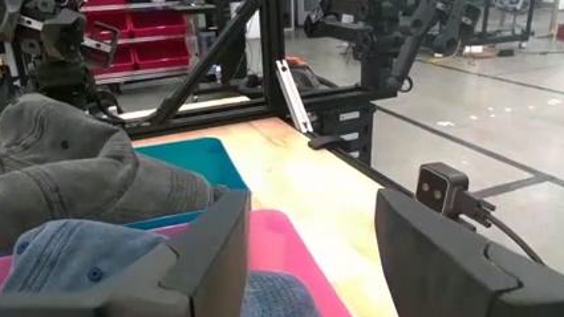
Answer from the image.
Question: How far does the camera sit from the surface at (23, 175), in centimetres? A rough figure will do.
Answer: around 32 cm

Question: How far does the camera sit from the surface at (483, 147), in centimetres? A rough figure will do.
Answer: around 277 cm

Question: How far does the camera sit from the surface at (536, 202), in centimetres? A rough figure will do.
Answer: around 215 cm

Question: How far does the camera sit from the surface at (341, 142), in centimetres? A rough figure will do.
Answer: around 69 cm

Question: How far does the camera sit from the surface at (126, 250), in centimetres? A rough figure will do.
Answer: around 28 cm

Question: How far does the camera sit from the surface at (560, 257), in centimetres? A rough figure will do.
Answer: around 174 cm

